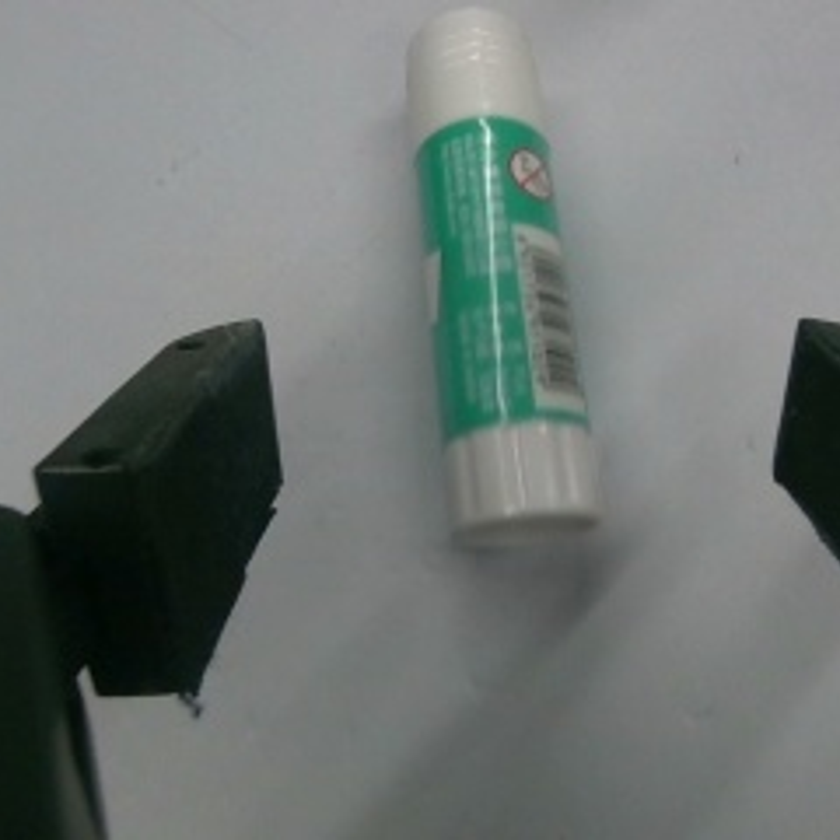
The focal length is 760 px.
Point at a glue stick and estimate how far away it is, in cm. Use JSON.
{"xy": [512, 407], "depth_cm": 11.7}
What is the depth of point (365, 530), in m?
0.139
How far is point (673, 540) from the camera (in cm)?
13.4
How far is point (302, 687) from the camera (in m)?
0.131
